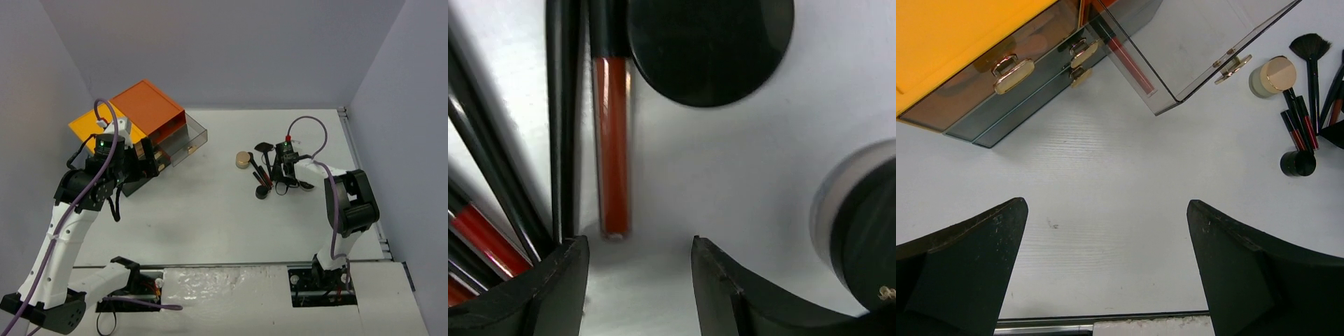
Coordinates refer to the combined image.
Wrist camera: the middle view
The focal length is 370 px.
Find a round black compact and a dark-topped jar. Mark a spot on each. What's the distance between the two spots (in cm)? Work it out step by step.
Round black compact: pixel (712, 31), depth ≈ 9.8 cm
Dark-topped jar: pixel (885, 223), depth ≈ 11.6 cm
Difference across the image ≈ 7.9 cm
Depth difference = 11.6 − 9.8 = 1.8 cm
Distance = √(difference across the image² + depth difference²) = √(7.9² + 1.8²) = 8.1 cm
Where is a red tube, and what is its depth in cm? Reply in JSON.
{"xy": [614, 139], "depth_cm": 13.0}
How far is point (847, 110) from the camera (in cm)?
13.1
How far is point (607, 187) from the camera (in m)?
0.135
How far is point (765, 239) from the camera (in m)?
0.148
